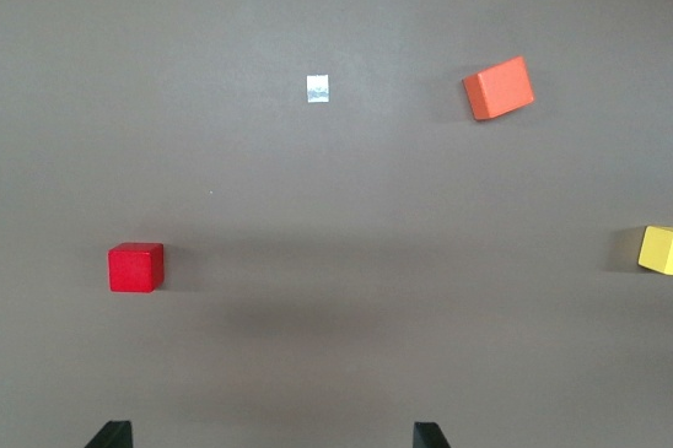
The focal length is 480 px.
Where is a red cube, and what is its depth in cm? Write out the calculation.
Pixel: (136, 266)
Opposite edges: (108, 268), (163, 268)
Size in the image = 163 - 108 = 55 px
Actual size ~ 6.1 cm
Depth = focal length * actual size / size in the image = 480 * 6.1 / 55 = 53.2 cm
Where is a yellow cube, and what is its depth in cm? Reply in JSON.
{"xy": [666, 249], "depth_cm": 54.3}
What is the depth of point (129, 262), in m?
0.54
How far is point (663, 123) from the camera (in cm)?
54.9
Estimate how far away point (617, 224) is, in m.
0.57
